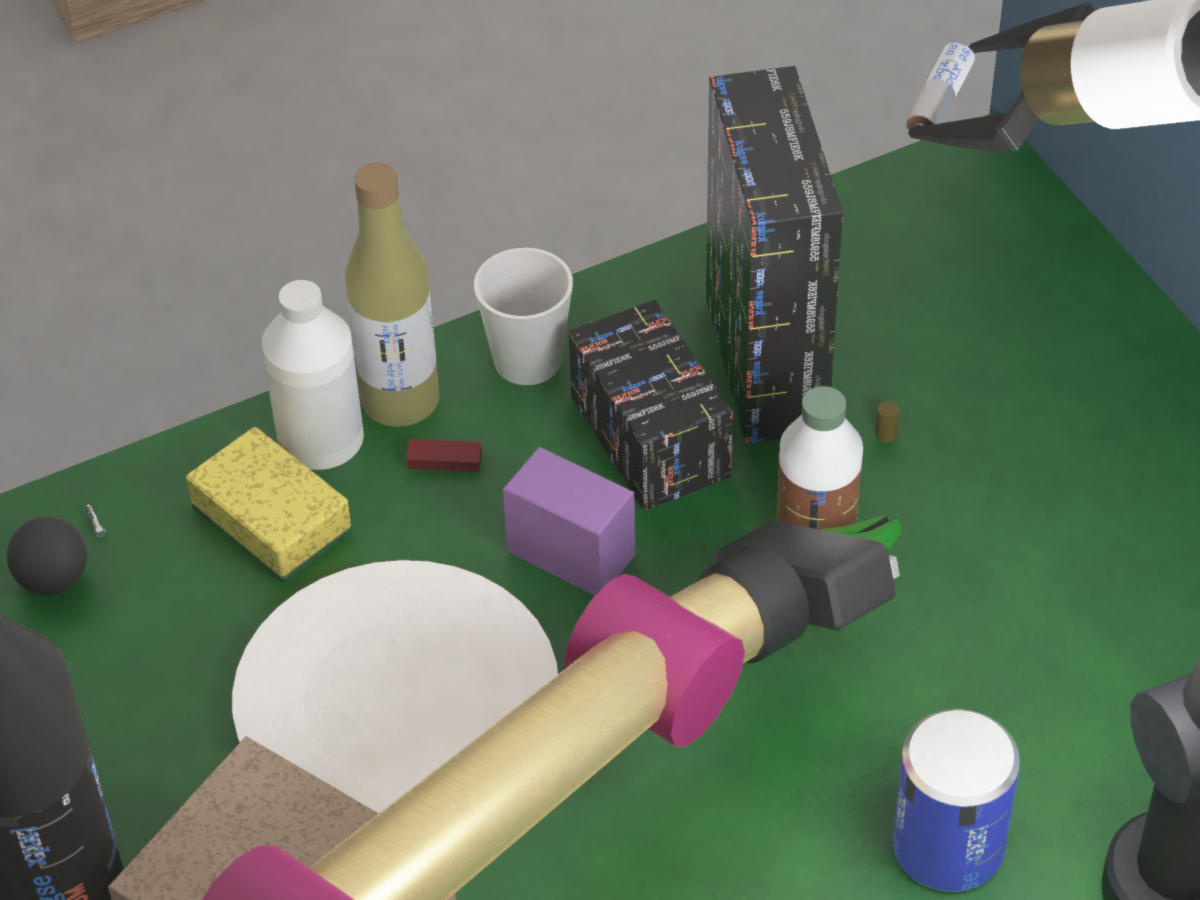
I want to know how far the cup near column 525, row 312 is from the camera. In metres, please. Use a full sentence. The depth of the cup near column 525, row 312 is 2.12m.
Quick one: the battery near column 941, row 86 or the block near column 444, row 455, which is farther out from the camera? Use a full sentence. Between the block near column 444, row 455 and the battery near column 941, row 86, the greater distance from the camera belongs to the block.
From where this photo was taken, how far away is the ball near column 47, row 555 (metres)? Use a full sentence. Measured from the camera, the ball near column 47, row 555 is 1.94m away.
distance camera point column 546, row 854
In metres, please. Use a full sentence. The range from the camera to point column 546, row 854 is 1.83m.
Tell me if point column 374, row 720 is beyond 1m from the camera. (Y/N) Y.
Which object lies further away from the lens, point column 636, row 383 or point column 286, row 848? Use a full sentence. In terms of distance to the camera, between point column 636, row 383 and point column 286, row 848 the larger belongs to point column 636, row 383.
If I'm looking through this camera, how far away is point column 457, row 636 (metres)? Use a full sentence. The camera sees point column 457, row 636 at a depth of 1.95m.
